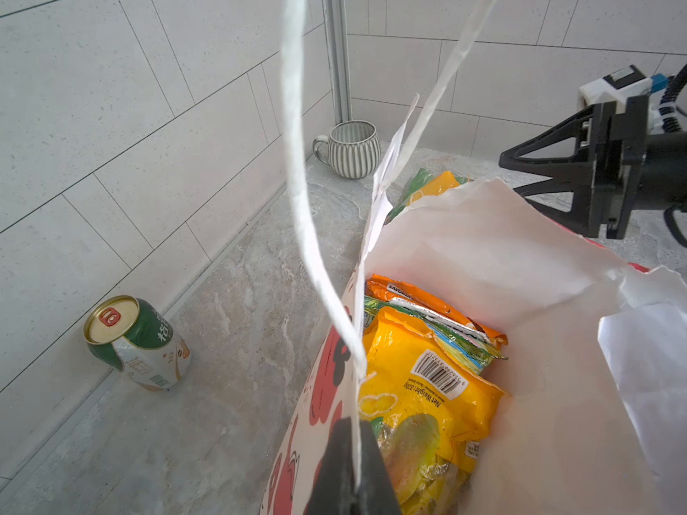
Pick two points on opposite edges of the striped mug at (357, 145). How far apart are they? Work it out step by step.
Physical size ≈ 11.2 cm
Opposite edges: (327, 164), (377, 134)
Size in the image = √((377 − 327)² + (164 − 134)²) = 58 px
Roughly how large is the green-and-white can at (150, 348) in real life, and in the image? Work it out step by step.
Physical size ≈ 11.8 cm
Opposite edges: (93, 311), (185, 370)
Size in the image = √((185 − 93)² + (370 − 311)²) = 109 px
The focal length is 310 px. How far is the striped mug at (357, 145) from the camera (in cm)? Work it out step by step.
Depth = focal length × physical size ÷ size in the image = 310 × 11.2 ÷ 58 = 59.9 cm
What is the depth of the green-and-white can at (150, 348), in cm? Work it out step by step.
Depth = focal length × physical size ÷ size in the image = 310 × 11.8 ÷ 109 = 33.6 cm
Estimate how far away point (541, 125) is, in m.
0.604
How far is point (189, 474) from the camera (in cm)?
32.5
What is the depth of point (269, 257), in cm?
50.4
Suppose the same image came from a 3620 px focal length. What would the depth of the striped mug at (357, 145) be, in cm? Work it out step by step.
Depth = focal length × physical size ÷ size in the image = 3620 × 11.2 ÷ 58 = 699.0 cm
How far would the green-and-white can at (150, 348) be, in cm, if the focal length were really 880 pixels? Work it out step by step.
Depth = focal length × physical size ÷ size in the image = 880 × 11.8 ÷ 109 = 95.3 cm
